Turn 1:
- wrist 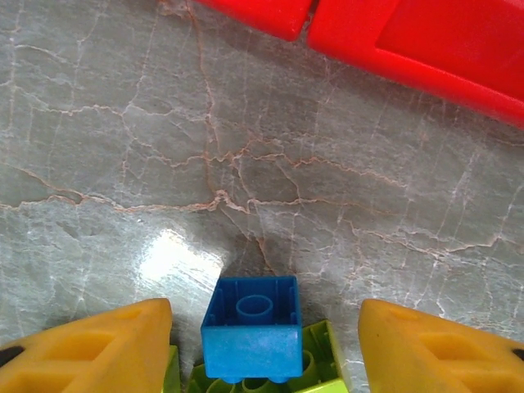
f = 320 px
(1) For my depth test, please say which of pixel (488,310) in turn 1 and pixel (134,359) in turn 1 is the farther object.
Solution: pixel (488,310) in turn 1
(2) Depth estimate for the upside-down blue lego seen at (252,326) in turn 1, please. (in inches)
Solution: 3.9
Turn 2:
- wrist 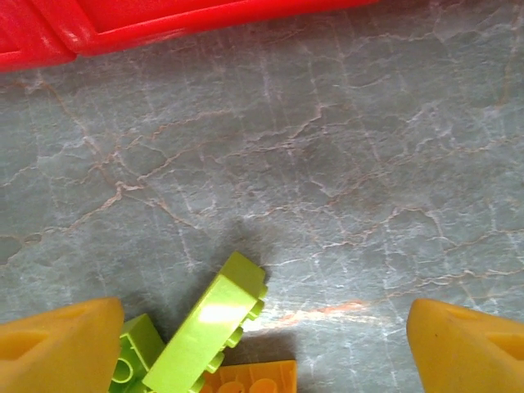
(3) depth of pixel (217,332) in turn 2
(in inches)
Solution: 5.2
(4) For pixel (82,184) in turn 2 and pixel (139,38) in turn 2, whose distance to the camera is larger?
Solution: pixel (82,184) in turn 2
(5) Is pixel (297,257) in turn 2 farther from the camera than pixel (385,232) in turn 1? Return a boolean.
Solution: true
